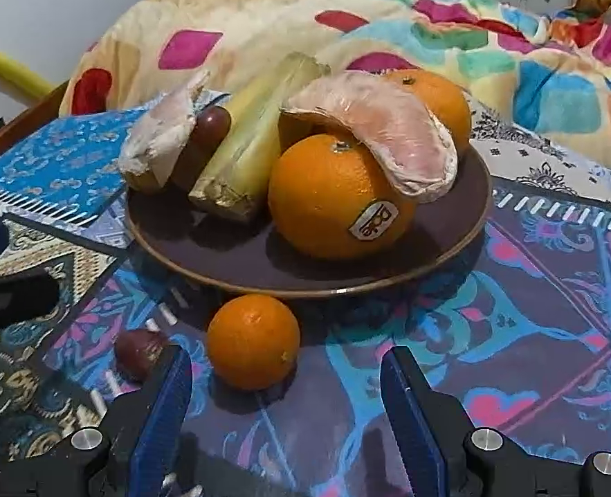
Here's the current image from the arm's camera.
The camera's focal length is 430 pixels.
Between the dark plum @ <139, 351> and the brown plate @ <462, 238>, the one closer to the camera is the dark plum.
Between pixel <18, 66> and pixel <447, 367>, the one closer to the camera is pixel <447, 367>.
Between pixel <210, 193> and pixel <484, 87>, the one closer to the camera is pixel <210, 193>.
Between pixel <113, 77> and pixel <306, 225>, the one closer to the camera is pixel <306, 225>.
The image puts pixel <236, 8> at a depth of 62.7 centimeters.
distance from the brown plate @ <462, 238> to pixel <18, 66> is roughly 143.0 centimeters
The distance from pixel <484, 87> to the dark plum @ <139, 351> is 45.8 centimeters.
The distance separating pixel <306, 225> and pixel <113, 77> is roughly 62.3 centimeters.
